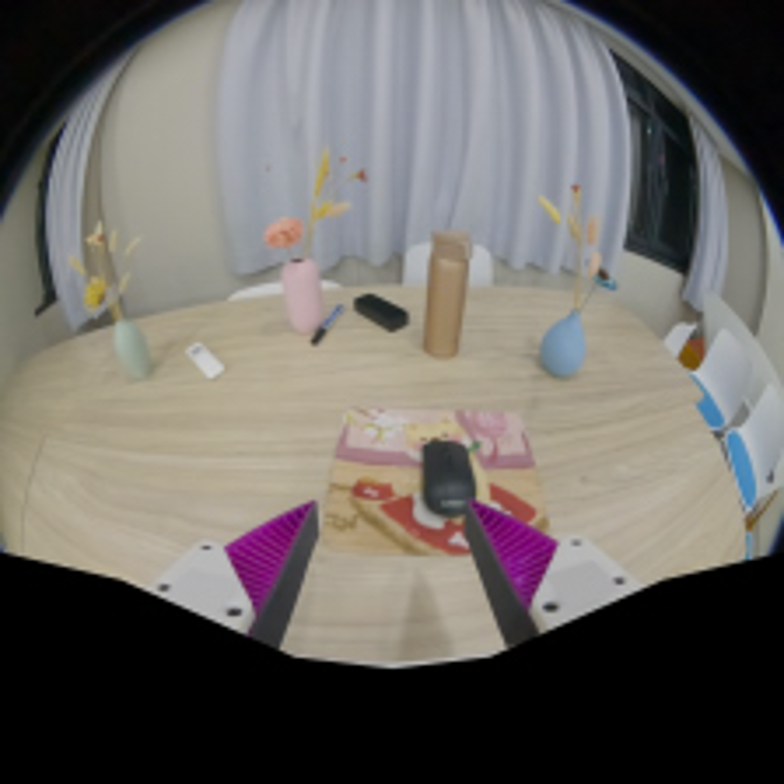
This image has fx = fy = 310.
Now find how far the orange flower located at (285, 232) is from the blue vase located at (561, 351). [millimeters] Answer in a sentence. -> I'd say 486 mm.
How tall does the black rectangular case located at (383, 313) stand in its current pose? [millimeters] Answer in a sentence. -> It stands 32 mm high.
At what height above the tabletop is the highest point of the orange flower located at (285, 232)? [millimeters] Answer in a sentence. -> It reaches 230 mm.
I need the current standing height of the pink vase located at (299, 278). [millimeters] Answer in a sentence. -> It's 143 mm tall.
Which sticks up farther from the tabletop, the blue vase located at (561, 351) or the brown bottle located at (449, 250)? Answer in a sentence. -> The brown bottle is taller.
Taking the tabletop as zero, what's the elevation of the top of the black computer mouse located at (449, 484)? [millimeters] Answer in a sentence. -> It reaches 37 mm.
